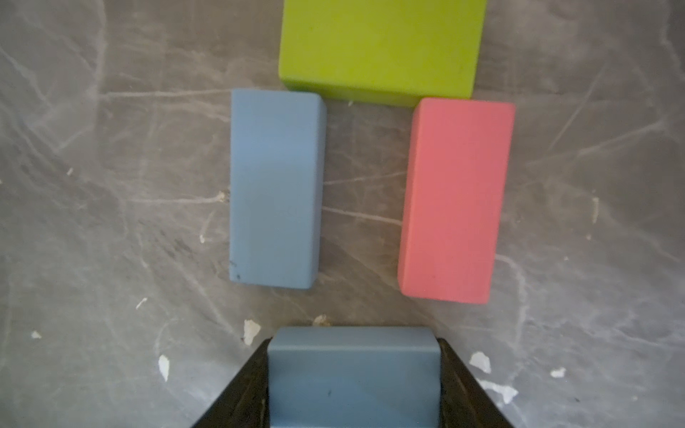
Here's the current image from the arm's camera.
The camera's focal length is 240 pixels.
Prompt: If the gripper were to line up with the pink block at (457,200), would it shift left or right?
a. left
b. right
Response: b. right

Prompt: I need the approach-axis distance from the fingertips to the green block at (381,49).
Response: 2.2 centimeters

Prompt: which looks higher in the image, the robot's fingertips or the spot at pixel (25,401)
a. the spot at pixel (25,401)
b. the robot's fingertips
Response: b. the robot's fingertips

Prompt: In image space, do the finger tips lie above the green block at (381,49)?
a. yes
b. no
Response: b. no

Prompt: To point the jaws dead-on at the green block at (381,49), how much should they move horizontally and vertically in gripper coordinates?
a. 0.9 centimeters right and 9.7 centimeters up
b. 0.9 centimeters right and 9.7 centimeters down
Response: a. 0.9 centimeters right and 9.7 centimeters up

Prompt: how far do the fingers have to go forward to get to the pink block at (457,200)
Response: 0.7 centimeters

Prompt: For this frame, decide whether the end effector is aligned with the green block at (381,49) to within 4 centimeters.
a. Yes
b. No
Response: b. No

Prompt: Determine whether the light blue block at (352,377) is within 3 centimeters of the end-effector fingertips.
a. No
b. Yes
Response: b. Yes

